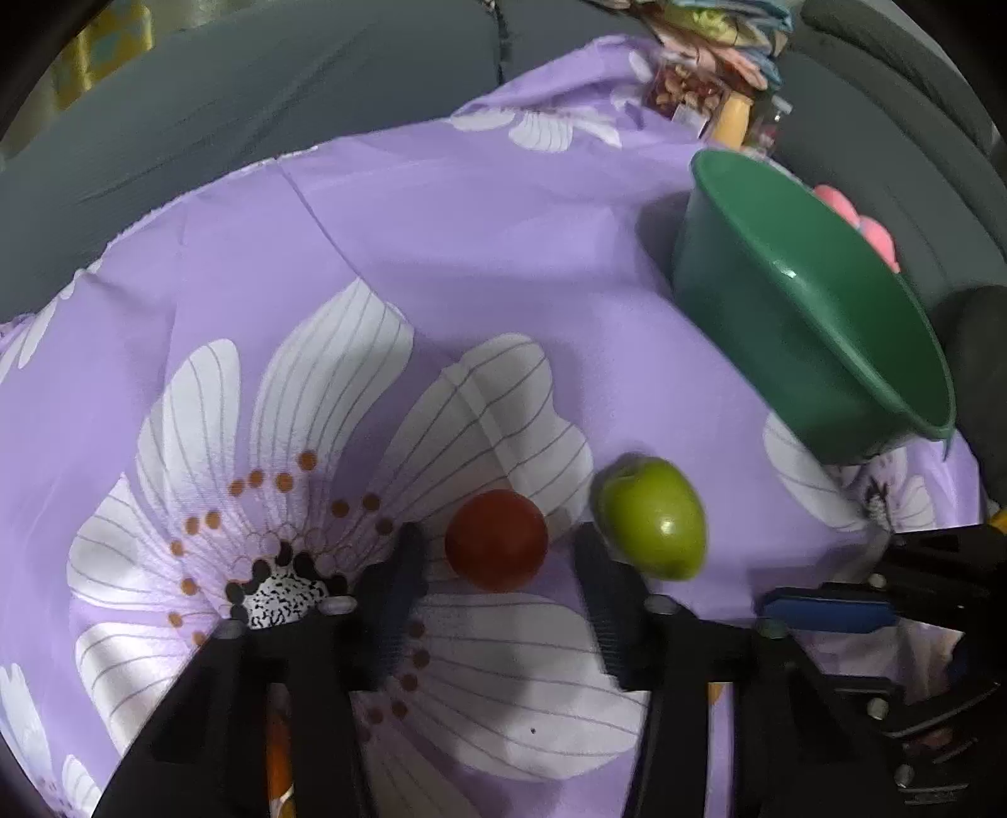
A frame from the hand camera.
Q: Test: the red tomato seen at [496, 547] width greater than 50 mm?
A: No.
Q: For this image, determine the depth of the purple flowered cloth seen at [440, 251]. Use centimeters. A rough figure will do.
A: Approx. 19 cm.
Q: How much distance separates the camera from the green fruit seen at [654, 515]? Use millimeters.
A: Approx. 109 mm.
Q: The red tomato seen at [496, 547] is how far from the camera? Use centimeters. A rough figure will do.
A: Approx. 10 cm.
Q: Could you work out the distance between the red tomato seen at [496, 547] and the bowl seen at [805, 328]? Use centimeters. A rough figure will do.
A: Approx. 13 cm.
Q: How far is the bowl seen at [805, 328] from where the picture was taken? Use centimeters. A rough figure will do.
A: Approx. 10 cm.
